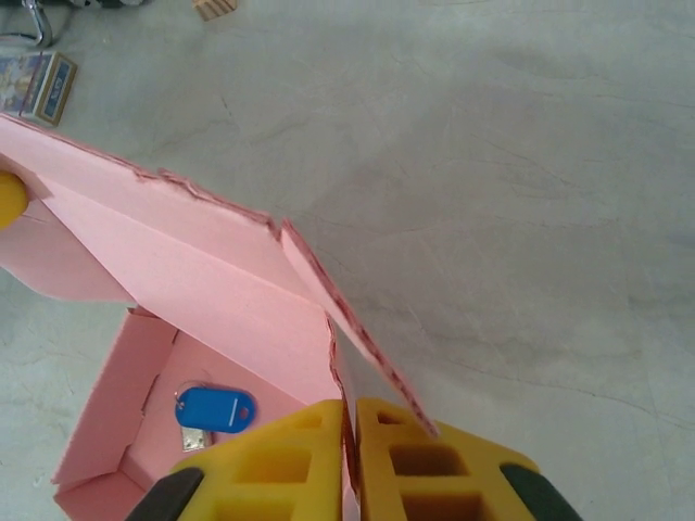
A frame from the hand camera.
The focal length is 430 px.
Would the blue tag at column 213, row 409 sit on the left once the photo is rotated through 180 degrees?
no
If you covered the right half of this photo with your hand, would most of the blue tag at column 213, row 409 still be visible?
yes
